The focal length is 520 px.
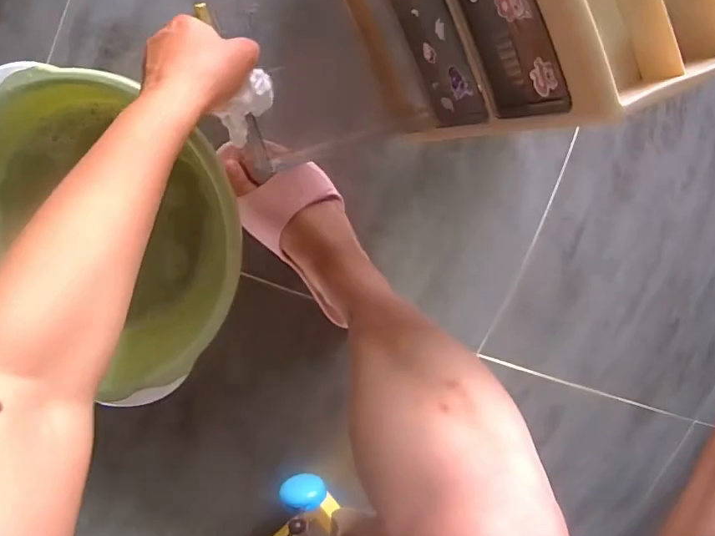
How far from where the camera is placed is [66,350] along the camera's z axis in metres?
0.200

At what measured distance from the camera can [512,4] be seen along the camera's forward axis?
25.6cm

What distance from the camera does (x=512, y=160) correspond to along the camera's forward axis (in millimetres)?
590

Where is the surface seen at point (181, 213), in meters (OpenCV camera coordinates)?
(-0.177, -0.055, 0.498)

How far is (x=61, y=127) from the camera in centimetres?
44.0

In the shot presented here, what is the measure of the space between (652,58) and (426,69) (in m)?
0.179

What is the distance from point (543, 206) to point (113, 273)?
52.1 centimetres

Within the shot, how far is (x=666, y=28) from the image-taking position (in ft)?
0.772

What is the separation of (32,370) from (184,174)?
340 mm

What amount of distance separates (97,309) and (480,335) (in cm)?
51.2

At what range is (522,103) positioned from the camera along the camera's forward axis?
30.0 centimetres

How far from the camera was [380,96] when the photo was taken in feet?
1.569

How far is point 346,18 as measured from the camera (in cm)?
45.1

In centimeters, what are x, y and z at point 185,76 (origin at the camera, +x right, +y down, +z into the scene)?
(-9.8, -11.3, 27.7)

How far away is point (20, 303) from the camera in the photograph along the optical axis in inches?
7.26

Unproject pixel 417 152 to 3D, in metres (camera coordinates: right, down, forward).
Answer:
(0.069, -0.124, 0.556)
